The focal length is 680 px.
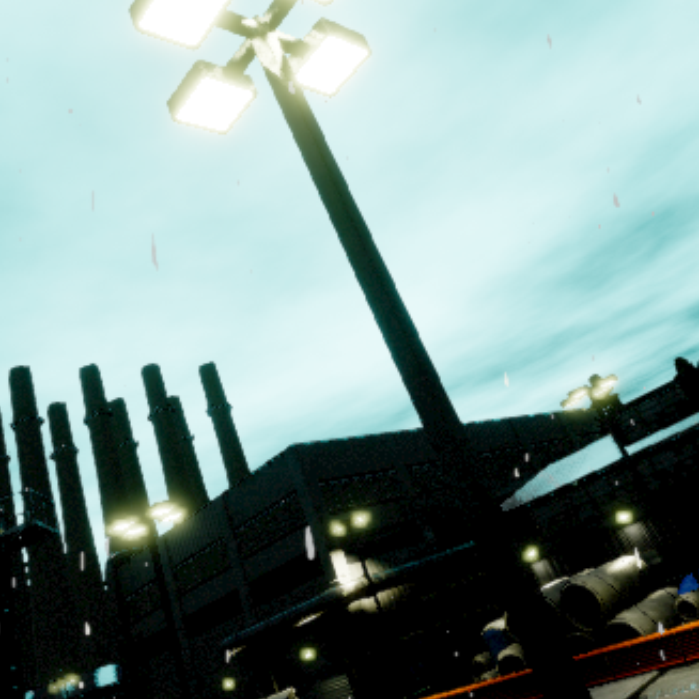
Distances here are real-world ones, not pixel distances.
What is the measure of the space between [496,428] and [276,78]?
176 feet

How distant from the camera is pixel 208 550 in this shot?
47.8 metres

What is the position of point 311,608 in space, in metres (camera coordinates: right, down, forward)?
(-2.34, 13.30, 38.89)

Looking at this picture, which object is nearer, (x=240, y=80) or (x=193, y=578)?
(x=240, y=80)

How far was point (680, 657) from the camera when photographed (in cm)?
2851

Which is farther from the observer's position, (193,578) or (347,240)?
(193,578)

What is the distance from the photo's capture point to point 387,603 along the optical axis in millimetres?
40983

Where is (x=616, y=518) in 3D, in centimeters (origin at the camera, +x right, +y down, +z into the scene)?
(1357, 830, 3895)

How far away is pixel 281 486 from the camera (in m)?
42.7

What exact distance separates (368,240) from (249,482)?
135 ft

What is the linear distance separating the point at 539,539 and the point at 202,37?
132ft

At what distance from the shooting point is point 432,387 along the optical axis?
188 inches

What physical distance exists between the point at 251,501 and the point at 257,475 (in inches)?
68.9

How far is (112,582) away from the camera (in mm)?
54434

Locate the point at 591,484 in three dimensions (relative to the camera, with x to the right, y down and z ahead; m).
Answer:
(12.67, 6.78, 39.86)

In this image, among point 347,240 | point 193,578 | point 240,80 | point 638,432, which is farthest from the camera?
point 193,578

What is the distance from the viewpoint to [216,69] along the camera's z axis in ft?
20.7

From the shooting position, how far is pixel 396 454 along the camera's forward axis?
156 feet

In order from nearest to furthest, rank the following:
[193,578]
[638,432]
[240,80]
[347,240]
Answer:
[347,240]
[240,80]
[638,432]
[193,578]

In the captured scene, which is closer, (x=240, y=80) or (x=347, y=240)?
(x=347, y=240)

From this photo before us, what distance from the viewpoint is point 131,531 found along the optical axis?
72.7 feet

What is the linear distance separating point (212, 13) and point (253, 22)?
52 cm

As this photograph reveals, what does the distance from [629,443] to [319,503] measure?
17721 mm
